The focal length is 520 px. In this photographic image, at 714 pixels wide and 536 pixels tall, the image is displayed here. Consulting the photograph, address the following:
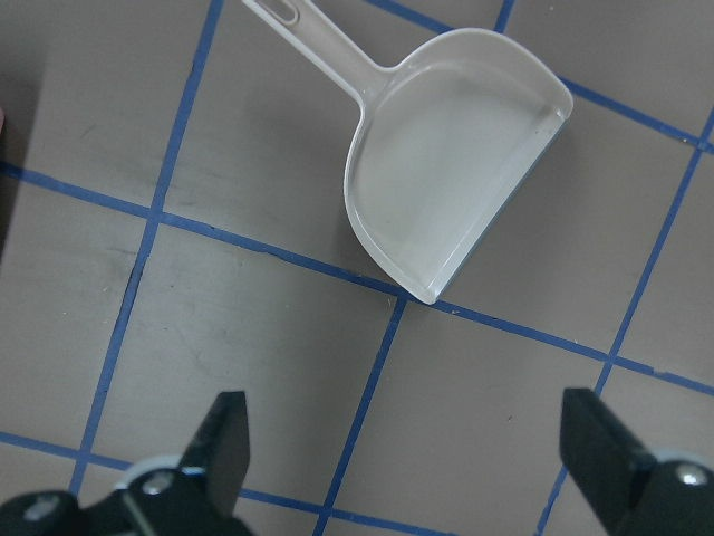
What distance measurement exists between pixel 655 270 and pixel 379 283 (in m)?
0.293

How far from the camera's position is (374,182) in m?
0.483

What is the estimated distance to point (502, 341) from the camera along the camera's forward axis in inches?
20.81

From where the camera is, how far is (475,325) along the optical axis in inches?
20.53

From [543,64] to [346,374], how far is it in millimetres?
344

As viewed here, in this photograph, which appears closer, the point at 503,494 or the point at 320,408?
the point at 320,408

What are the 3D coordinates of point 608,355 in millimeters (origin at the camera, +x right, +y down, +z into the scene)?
(256, 93, 550)

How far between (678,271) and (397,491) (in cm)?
37.4

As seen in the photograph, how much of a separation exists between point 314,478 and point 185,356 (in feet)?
0.576

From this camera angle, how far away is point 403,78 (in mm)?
474

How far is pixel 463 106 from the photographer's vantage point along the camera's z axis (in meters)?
0.486

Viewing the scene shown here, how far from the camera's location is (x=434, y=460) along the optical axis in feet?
1.759

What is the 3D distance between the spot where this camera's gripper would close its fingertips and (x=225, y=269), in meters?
0.348

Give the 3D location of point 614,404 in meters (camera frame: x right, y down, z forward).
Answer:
(0.267, 0.148, 0.560)

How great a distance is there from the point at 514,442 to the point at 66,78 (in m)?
0.542

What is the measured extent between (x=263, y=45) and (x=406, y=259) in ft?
0.753

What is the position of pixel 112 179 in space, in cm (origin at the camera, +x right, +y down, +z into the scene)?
(-21.9, -7.6, 44.9)

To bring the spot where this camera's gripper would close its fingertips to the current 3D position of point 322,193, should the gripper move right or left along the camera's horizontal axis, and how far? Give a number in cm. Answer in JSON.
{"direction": "left", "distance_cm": 5.1}

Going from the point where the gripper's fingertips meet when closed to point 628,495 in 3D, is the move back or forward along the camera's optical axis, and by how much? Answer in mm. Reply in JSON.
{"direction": "back", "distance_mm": 77}

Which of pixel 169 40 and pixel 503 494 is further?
pixel 503 494

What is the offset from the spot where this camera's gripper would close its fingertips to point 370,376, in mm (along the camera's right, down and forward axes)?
(-7, 69, 353)

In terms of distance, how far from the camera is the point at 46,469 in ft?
1.560

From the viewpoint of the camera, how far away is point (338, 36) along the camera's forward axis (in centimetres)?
42.5

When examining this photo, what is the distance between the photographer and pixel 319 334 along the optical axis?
498 millimetres
